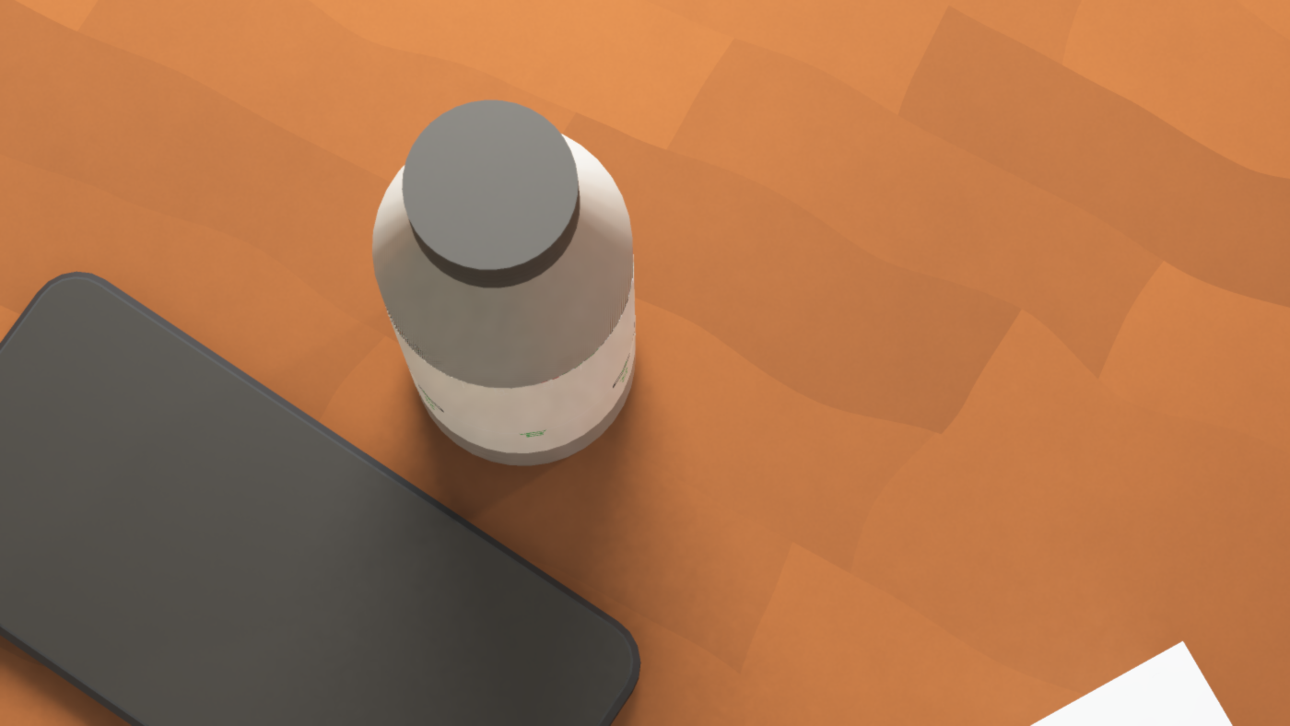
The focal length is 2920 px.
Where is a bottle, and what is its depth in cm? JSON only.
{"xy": [510, 283], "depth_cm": 50.4}
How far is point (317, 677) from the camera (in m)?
0.605
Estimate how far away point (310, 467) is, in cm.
61.5
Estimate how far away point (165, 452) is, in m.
0.616
